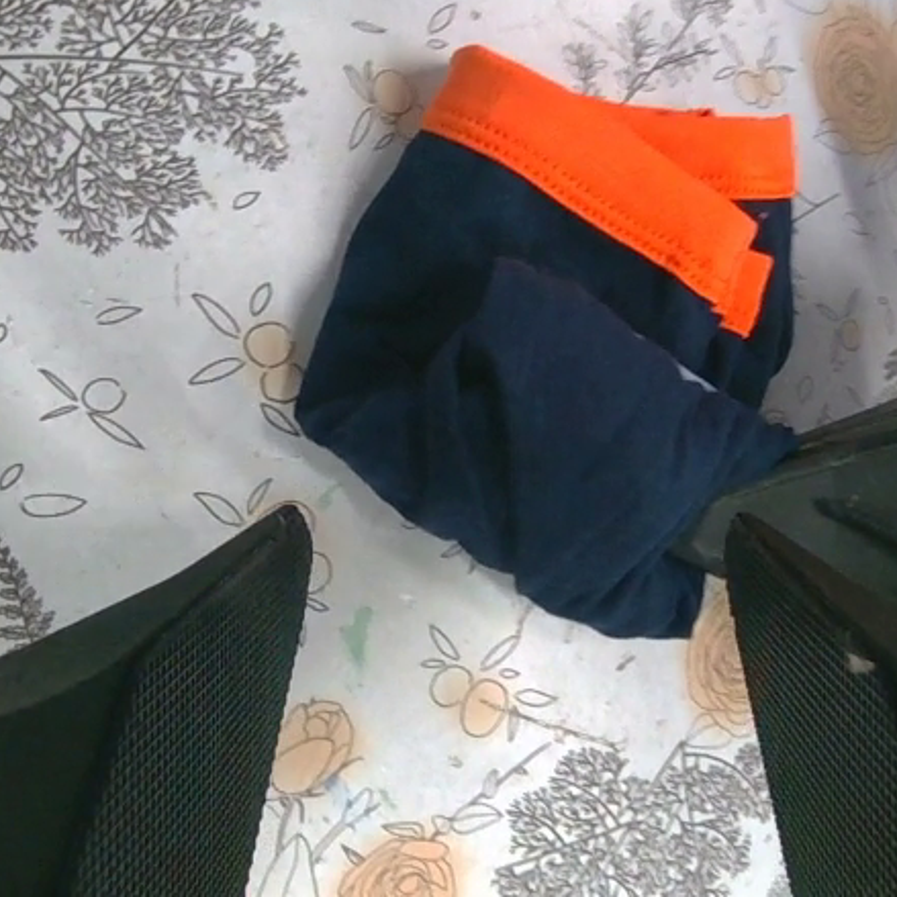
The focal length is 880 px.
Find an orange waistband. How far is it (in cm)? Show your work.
Pixel: (646, 170)
Opposite edges: (423, 125), (754, 223)
Apparent size = sqrt((754 - 423)**2 + (223 - 125)**2) = 345 px
Actual size ~ 7.4 cm
Depth = focal length * actual size / apparent size = 880 * 7.4 / 345 = 18.9 cm
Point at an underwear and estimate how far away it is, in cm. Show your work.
Pixel: (569, 254)
Opposite edges: (494, 567), (651, 109)
Apparent size = sqrt((651 - 494)**2 + (567 - 109)**2) = 484 px
Actual size ~ 10.2 cm
Depth = focal length * actual size / apparent size = 880 * 10.2 / 484 = 18.5 cm
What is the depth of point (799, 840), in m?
0.11
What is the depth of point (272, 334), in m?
0.17
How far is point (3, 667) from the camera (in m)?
0.08
